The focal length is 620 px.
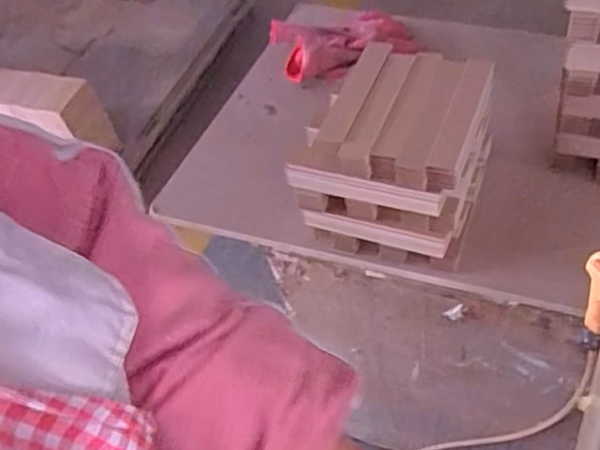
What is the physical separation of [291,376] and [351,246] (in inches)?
13.92

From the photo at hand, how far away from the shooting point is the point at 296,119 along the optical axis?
0.858 m

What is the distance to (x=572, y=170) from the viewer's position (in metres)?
0.698

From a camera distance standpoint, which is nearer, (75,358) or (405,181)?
(75,358)

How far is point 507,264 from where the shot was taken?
2.146 feet

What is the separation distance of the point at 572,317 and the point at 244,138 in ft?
1.589

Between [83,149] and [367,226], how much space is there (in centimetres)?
33.6

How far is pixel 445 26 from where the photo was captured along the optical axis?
0.923m

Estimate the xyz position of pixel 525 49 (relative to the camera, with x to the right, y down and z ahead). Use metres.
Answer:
(0.309, -0.240, 0.822)

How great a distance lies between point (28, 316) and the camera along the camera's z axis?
0.226 meters

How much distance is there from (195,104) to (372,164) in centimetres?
165.8

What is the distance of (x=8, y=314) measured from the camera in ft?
0.729

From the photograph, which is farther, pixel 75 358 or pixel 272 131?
pixel 272 131

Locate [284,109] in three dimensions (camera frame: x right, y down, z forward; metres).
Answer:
(-0.015, -0.154, 0.868)

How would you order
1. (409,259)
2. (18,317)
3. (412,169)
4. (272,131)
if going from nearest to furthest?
(18,317), (412,169), (409,259), (272,131)

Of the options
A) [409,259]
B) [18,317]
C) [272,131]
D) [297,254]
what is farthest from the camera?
[272,131]

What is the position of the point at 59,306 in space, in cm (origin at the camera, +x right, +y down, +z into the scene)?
(-8.1, 2.9, 23.4)

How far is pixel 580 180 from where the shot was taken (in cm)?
69.5

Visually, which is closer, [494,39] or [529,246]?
[529,246]

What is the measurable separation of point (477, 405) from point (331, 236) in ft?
1.197

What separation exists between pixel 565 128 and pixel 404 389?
17.82 inches

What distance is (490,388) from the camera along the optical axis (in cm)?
79.9

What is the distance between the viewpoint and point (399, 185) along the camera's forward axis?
1.884ft
